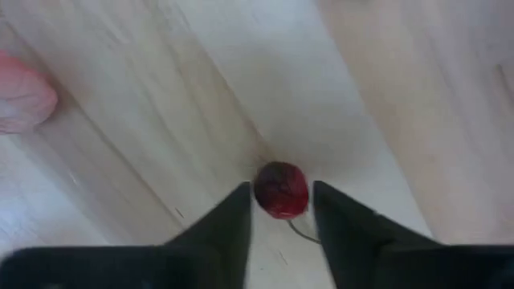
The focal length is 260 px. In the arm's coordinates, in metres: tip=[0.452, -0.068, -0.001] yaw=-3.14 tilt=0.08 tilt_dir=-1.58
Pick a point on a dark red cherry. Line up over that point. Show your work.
Dark red cherry: at (280, 190)
Spot straight below the gripper: (282, 189)
Gap right in the picture: about -0.002 m
Gap up in the picture: about 0.004 m
Picture right, in the arm's axes = (cos(yaw), sin(yaw)) = (cos(-3.14), sin(-3.14)) = (-1.000, -0.002)
Picture up, in the arm's axes = (-sin(yaw), cos(yaw)) = (0.002, -1.000)
Move = gap right * picture right + gap up * picture up = -0.002 * (-1.000, -0.002) + 0.004 * (0.002, -1.000) = (0.002, -0.004) m
Goal = tip + move = (0.452, -0.068) + (0.002, -0.004) = (0.454, -0.072) m
Length of the move = sqrt(0.002^2 + (-0.004)^2) = 0.004 m
Lined up before moving (within 0.02 m)? 0.004 < 0.02, so yes
